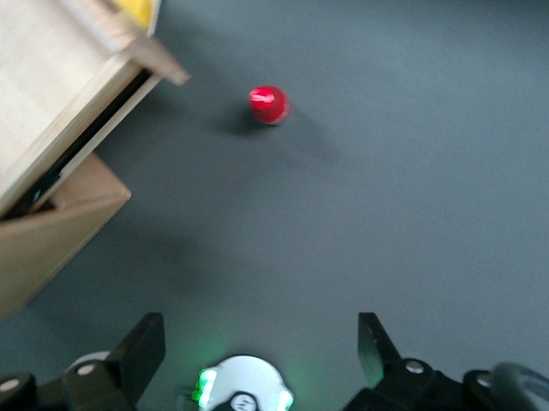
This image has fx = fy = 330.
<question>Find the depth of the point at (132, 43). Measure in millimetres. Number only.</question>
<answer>283</answer>
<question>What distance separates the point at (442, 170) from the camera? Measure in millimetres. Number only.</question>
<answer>580</answer>
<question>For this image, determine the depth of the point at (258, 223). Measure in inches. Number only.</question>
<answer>24.5</answer>
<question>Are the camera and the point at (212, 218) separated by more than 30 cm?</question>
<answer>Yes</answer>
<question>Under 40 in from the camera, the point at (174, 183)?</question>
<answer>Yes</answer>
